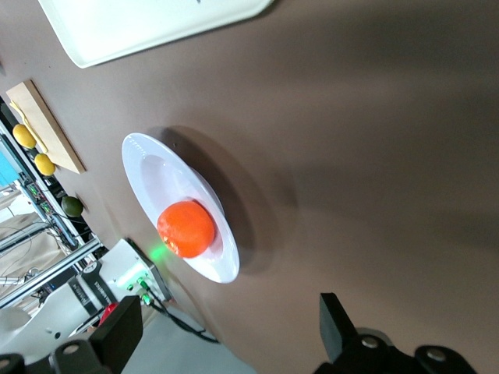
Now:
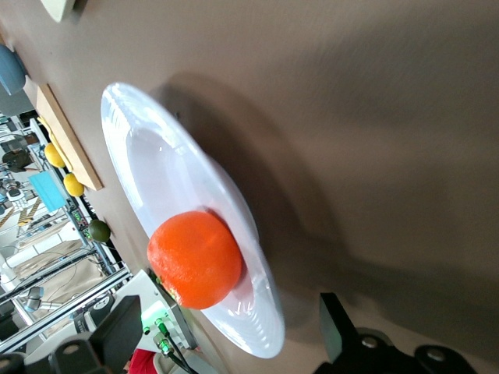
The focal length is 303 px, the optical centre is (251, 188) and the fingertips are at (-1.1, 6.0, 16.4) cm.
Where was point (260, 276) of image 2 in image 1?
[227, 237]
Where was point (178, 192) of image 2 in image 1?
[172, 190]
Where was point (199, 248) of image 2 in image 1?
[191, 223]
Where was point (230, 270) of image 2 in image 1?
[208, 235]
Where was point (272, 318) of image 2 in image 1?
[232, 257]
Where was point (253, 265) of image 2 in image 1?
[223, 230]
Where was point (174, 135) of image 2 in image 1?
[173, 161]
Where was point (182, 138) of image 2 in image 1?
[180, 162]
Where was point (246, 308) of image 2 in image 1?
[217, 256]
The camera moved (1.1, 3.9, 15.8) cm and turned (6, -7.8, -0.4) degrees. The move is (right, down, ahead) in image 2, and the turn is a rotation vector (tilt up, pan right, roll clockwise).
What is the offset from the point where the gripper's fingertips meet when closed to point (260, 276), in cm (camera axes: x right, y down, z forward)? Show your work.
In image 1: (227, 237)
Lens distortion: small
Without the rotation = (227, 237) rotated by (-6, 7.8, 0.4) degrees = (268, 270)
Shift in x = 268 - 260 = 8 px, too small to triangulate
Depth ≈ 15.5 cm
Right of the camera = (x - centre x) * depth / focal length = (260 - 251) * 15.5 / 303 = 0.5 cm
Down from the camera = (y - centre y) * depth / focal length = (276 - 188) * 15.5 / 303 = 4.5 cm
From the fingertips = (right, down, depth) - fingertips = (0.5, 4.5, 15.5) - (-1.1, 6.0, 16.4) = (1.6, -1.5, -0.9) cm
Would the fingertips close on that exact spot? maybe
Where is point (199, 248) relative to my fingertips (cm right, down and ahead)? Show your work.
In image 1: (191, 223)
Lens distortion: small
Without the rotation = (191, 223) rotated by (-6, 7.8, 0.4) degrees = (232, 255)
Shift in x = 232 - 199 = 33 px
Pixels from centre = 232 - 251 = -19 px
Depth = (focal length * move right - pixels from centre * move ahead) / shift = (303 * 1.1 - (-19) * 15.8) / 33 = (333.3 - (-300.2)) / 33 = 633.5 / 33 = 19.2 cm
Right of the camera = (x - centre x) * depth / focal length = (199 - 251) * 19.2 / 303 = -3.3 cm
Down from the camera = (y - centre y) * depth / focal length = (248 - 188) * 19.2 / 303 = 3.8 cm
From the fingertips = (right, down, depth) - fingertips = (-3.3, 3.8, 19.2) - (-1.1, 6.0, 16.4) = (-2.2, -2.2, 2.8) cm
Would the fingertips close on that exact spot? no
